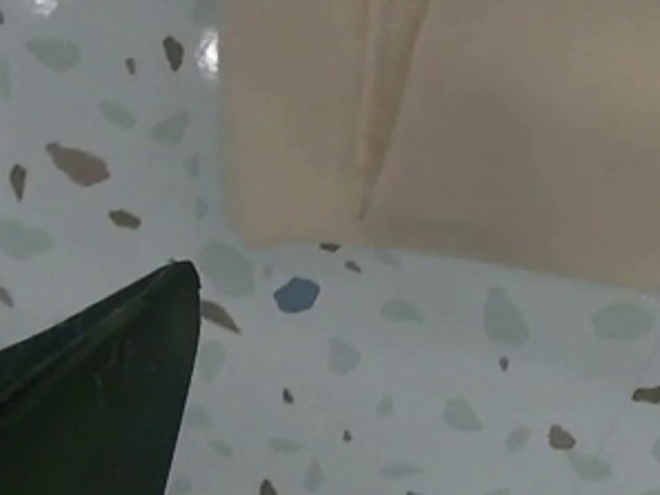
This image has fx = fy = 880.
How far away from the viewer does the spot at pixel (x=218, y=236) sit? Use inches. Somewhere near 11.3 in.
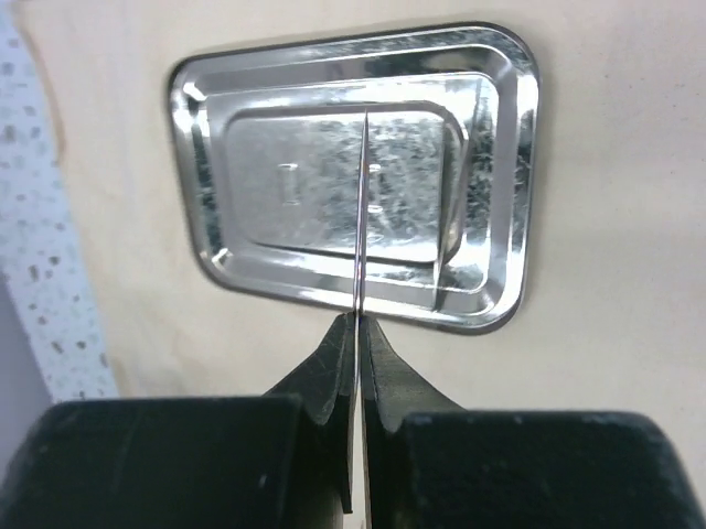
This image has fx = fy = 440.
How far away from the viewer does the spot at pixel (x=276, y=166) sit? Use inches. Somewhere near 11.3 in.
